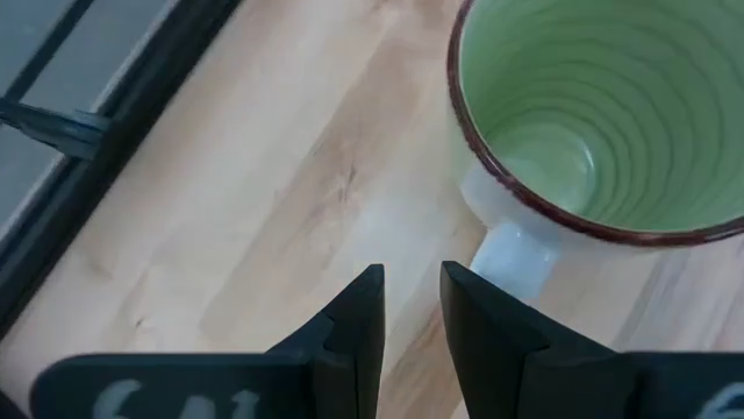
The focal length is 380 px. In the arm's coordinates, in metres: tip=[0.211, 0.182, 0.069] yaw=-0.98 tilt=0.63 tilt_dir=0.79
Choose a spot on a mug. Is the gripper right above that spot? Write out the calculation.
Mug: at (595, 82)
Spot straight below the gripper: (421, 293)
Offset right in the image ≈ 0.070 m
Offset up in the image ≈ 0.074 m
Image right, in the arm's axes = (cos(yaw), sin(yaw)) = (cos(-0.98), sin(-0.98)) = (0.557, -0.830)
Image up, in the arm's axes = (-sin(yaw), cos(yaw)) = (0.830, 0.557)
Move = offset right * image right + offset up * image up = 0.070 * (0.557, -0.830) + 0.074 * (0.830, 0.557) = (0.100, -0.017) m
Goal = tip + move = (0.211, 0.182) + (0.100, -0.017) = (0.311, 0.165) m
Length of the move = sqrt(0.100^2 + (-0.017)^2) = 0.101 m
Lined up (within 0.02 m)? 0.101 >= 0.02, so no
